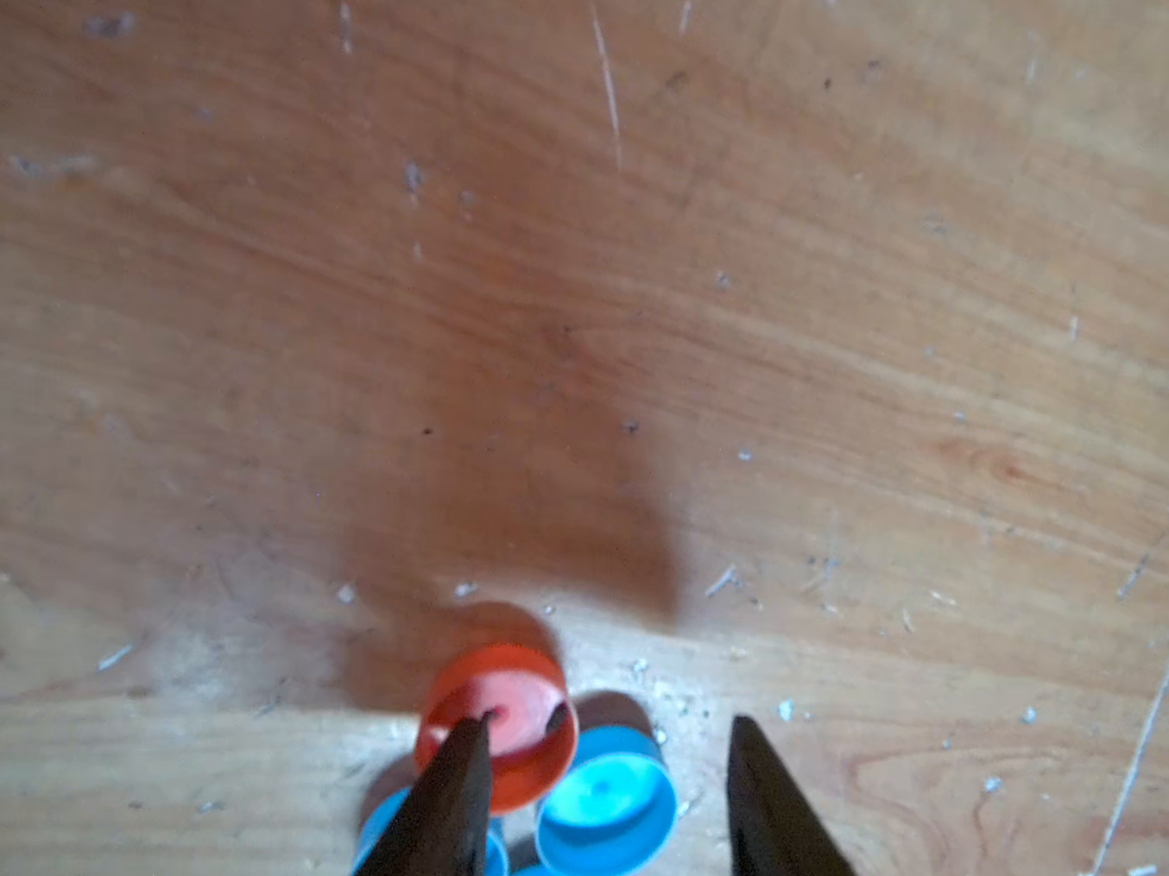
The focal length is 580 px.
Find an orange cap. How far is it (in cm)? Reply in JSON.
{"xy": [502, 683], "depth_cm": 9.7}
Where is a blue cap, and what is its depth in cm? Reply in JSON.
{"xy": [612, 806], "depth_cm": 11.0}
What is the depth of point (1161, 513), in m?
0.131
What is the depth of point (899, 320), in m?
0.104
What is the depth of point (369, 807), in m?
0.102
